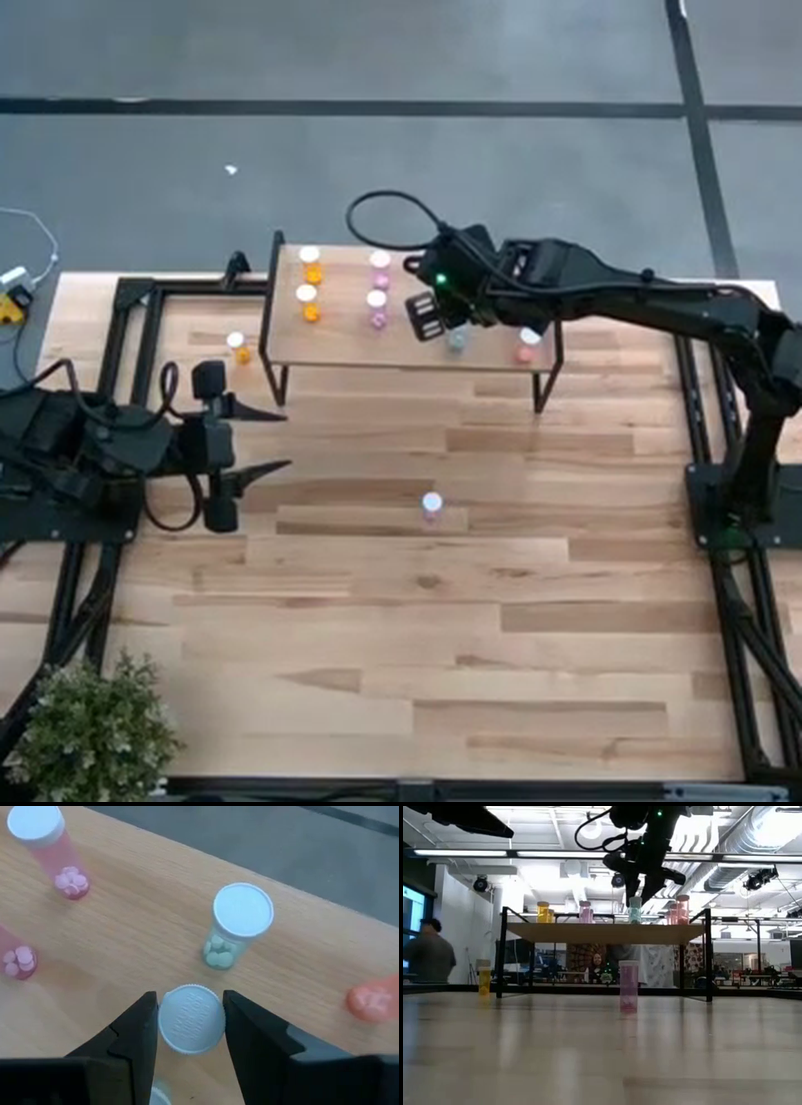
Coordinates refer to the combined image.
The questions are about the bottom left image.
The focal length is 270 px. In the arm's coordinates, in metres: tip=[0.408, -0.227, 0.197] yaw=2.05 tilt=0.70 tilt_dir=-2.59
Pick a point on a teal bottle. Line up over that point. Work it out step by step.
Teal bottle: at (234, 924)
Spot straight below the gripper: (194, 1001)
Error right in the image ~ 0.017 m
Error up in the image ~ 0.031 m
Image right, in the arm's axes = (cos(yaw), sin(yaw)) = (cos(2.05), sin(2.05)) = (-0.461, 0.887)
Image up, in the arm's axes = (-sin(yaw), cos(yaw)) = (-0.887, -0.461)
Move = error right * image right + error up * image up = 0.017 * (-0.461, 0.887) + 0.031 * (-0.887, -0.461) = (-0.035, 0.001) m
Goal = tip + move = (0.408, -0.227) + (-0.035, 0.001) = (0.373, -0.226) m
Length of the move = sqrt((-0.035)**2 + 0.001**2) = 0.035 m
Lined up already (within 0.02 m)? 0.035 >= 0.02, so no
